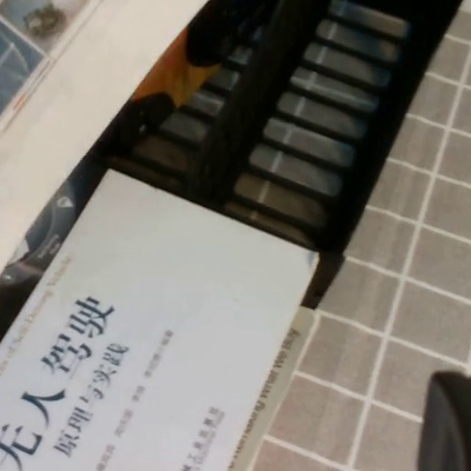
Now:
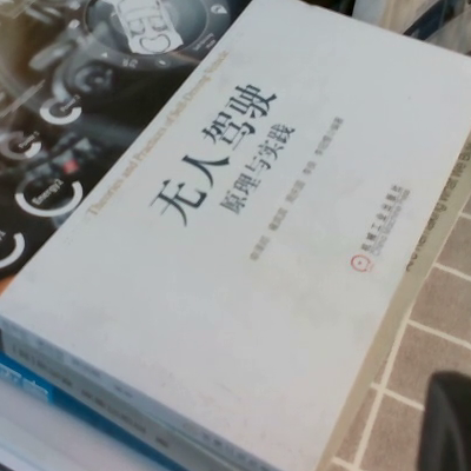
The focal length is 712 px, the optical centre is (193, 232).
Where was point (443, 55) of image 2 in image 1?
[270, 243]
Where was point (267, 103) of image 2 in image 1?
[105, 317]
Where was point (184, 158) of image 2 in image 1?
[23, 395]
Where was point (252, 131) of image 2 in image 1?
[89, 354]
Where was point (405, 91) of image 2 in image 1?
[233, 290]
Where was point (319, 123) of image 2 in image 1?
[151, 338]
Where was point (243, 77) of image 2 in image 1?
[83, 287]
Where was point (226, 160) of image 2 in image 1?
[62, 393]
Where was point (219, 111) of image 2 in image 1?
[59, 333]
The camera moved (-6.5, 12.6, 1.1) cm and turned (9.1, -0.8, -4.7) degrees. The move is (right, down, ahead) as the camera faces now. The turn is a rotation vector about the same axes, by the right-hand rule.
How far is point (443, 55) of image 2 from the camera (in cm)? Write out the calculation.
Same point in image 1: (270, 243)
Lens distortion: small
With the camera's turn undone = (270, 243) rotated by (-9.1, 0.8, 4.7) degrees = (276, 364)
Shift in y = 364 - 55 = 309 px
Pixels from centre = 364 - 232 = 132 px
Depth = (focal length * move down - pixels from centre * move ahead) / shift = (712 * 12.6 - 132 * 1.1) / 309 = (8971.2 - 145.2) / 309 = 8826 / 309 = 28.6 cm
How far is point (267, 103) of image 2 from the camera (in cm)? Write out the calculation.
Same point in image 1: (105, 317)
Lens distortion: small
With the camera's turn undone = (105, 317) rotated by (-9.1, 0.8, 4.7) degrees = (101, 427)
Shift in y = 427 - 103 = 324 px
Pixels from centre = 427 - 232 = 195 px
Depth = (focal length * move down - pixels from centre * move ahead) / shift = (712 * 12.6 - 195 * 1.1) / 324 = (8971.2 - 214.5) / 324 = 8756.7 / 324 = 27.0 cm
